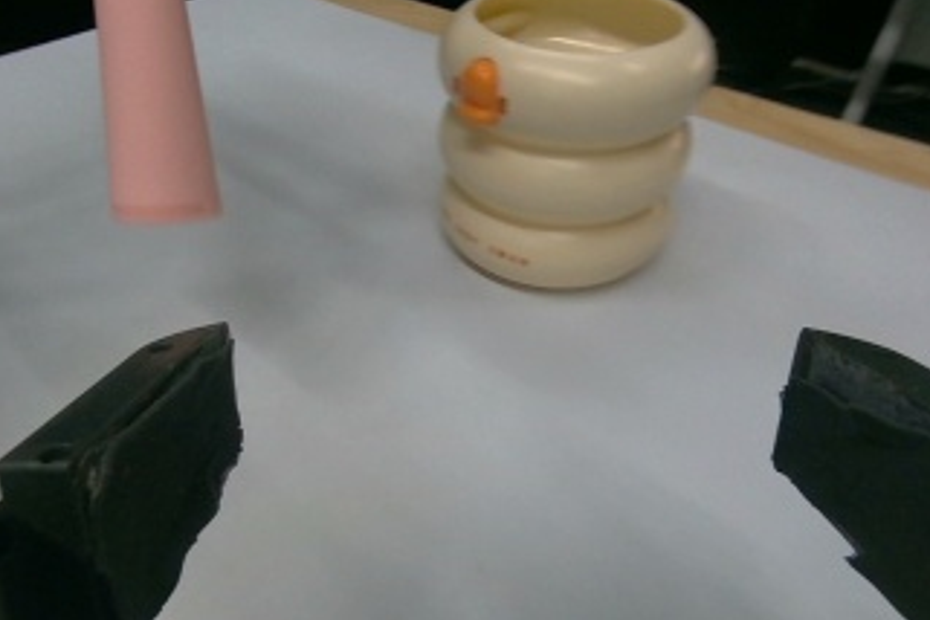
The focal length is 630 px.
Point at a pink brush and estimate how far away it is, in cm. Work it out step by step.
Position in the image: (163, 178)
Endpoints: (106, 102), (201, 93)
Size in pixels = √((201 − 106)² + (102 − 93)²) = 95 px
Actual size ≈ 2.5 cm
Distance from the camera = focal length × actual size ÷ size in pixels = 630 × 2.5 ÷ 95 = 16.6 cm
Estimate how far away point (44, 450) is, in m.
0.06
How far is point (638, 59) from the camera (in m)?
0.21
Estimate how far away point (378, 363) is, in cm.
24.1
